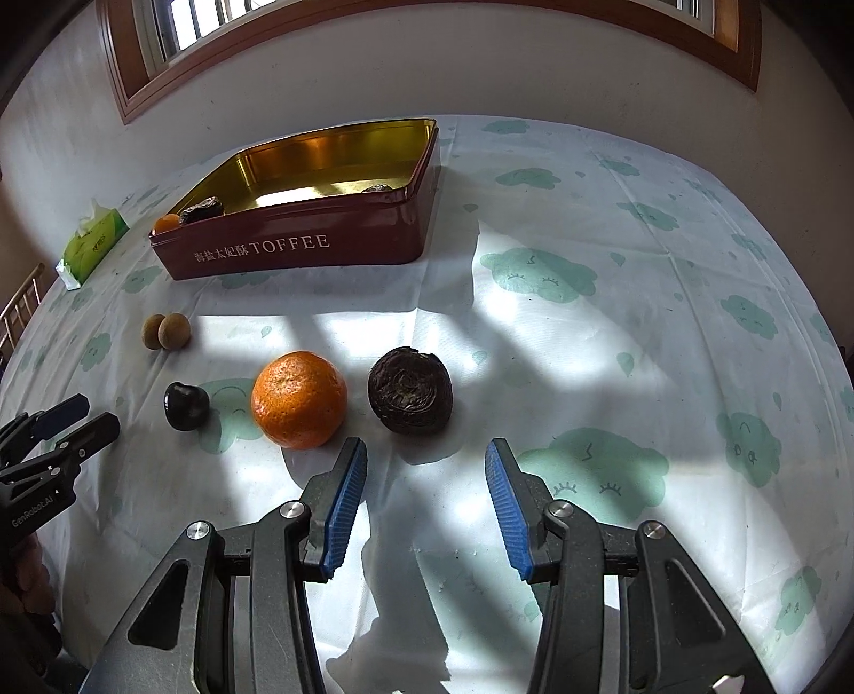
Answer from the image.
Taking the small dark fruit at (186,406) as the fixed target, in which direction, right or left, must the wrinkled dark fruit at (410,396) travel within the frame?

left

I'm curious, is the wrinkled dark fruit at (410,396) narrower than 2 centimetres? Reply YES or NO.

NO

